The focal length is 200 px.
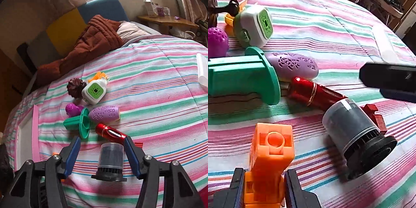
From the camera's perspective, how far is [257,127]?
0.103m

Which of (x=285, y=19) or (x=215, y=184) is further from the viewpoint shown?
(x=285, y=19)

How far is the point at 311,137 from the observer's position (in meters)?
0.200

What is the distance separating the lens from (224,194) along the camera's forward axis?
8.2cm

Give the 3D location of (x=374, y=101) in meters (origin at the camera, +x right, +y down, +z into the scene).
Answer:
(0.097, -0.006, 0.304)

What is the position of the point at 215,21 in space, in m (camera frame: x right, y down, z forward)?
(-0.116, -0.108, 0.220)

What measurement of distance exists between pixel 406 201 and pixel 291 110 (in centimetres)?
18.0

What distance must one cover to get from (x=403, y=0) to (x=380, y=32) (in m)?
1.715

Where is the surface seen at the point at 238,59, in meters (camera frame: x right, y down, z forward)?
(-0.065, -0.042, 0.173)

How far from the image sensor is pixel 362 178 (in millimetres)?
197

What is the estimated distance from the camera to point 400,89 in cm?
13.4

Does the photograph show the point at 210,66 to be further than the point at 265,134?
Yes

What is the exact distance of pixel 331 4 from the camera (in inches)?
20.78

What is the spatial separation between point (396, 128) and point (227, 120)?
0.242 metres

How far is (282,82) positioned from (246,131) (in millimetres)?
80

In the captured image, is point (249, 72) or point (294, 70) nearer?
point (249, 72)

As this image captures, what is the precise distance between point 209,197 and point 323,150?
0.116 metres

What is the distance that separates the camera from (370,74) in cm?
14.7

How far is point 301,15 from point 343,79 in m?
0.179

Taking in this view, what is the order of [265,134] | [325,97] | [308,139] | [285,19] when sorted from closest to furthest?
1. [265,134]
2. [308,139]
3. [325,97]
4. [285,19]

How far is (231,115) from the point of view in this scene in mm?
171

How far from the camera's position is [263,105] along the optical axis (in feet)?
0.644

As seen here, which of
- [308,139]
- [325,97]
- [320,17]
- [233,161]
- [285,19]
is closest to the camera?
[233,161]
